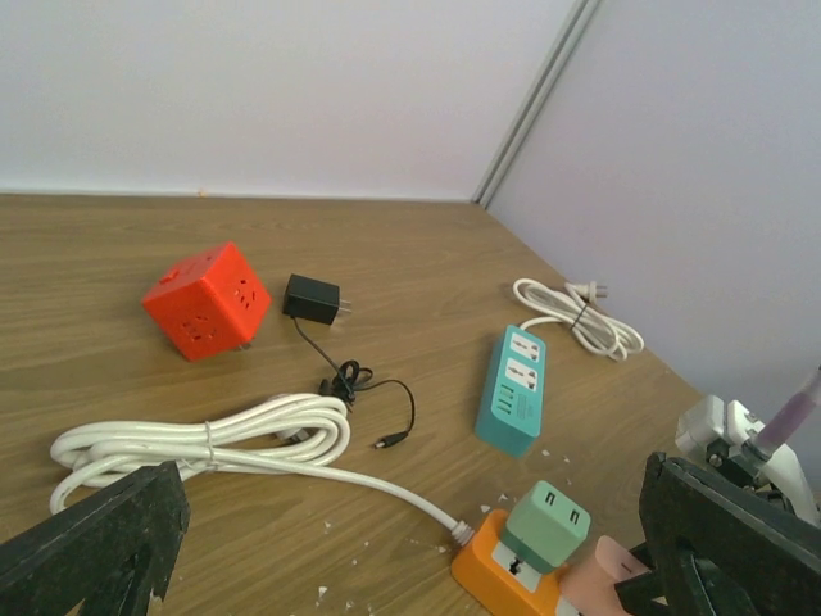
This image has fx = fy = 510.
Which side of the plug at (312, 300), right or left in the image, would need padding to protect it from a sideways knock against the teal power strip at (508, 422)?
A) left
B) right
B)
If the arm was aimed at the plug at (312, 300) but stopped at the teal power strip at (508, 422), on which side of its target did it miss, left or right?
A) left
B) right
B)
